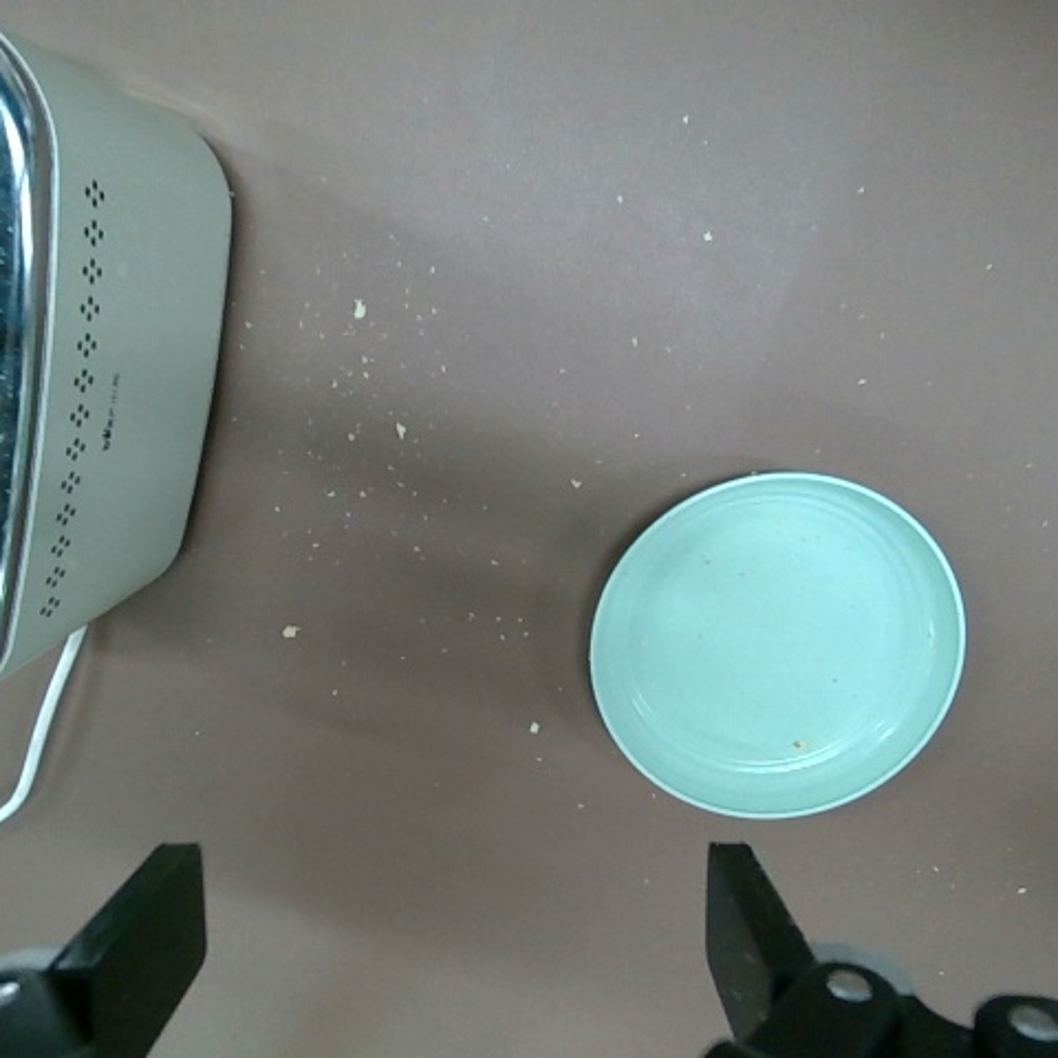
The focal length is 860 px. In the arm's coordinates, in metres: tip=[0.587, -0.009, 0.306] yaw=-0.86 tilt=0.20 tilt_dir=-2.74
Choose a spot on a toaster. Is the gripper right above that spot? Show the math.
Toaster: pixel (16, 225)
Where the gripper would land: (527, 494)
Error right in the picture ≈ -0.151 m
Error up in the picture ≈ 0.128 m
Picture right, in the arm's axes = (cos(yaw), sin(yaw)) = (cos(-0.86), sin(-0.86)) = (0.652, -0.758)
Picture up, in the arm's axes = (-sin(yaw), cos(yaw)) = (0.758, 0.652)
Move = error right × picture right + error up × picture up = -0.151 × (0.652, -0.758) + 0.128 × (0.758, 0.652) = (-0.001, 0.198) m
New position = tip + move = (0.587, -0.009) + (-0.001, 0.198) = (0.586, 0.189) m
Distance to move = √((-0.001)² + 0.198²) = 0.198 m
Lined up (within 0.02 m)? 0.198 ≥ 0.02, so no
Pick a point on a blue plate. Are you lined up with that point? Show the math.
Blue plate: pixel (781, 622)
Where the gripper would land: (527, 494)
Error right in the picture ≈ 0.140 m
Error up in the picture ≈ -0.072 m
Picture right, in the arm's axes = (cos(yaw), sin(yaw)) = (cos(-0.86), sin(-0.86)) = (0.652, -0.758)
Picture up, in the arm's axes = (-sin(yaw), cos(yaw)) = (0.758, 0.652)
Move = error right × picture right + error up × picture up = 0.140 × (0.652, -0.758) + (-0.072) × (0.758, 0.652) = (0.037, -0.153) m
New position = tip + move = (0.587, -0.009) + (0.037, -0.153) = (0.624, -0.162) m
Distance to move = √(0.037² + (-0.153)²) = 0.157 m
Lined up (within 0.02 m)? 0.157 ≥ 0.02, so no
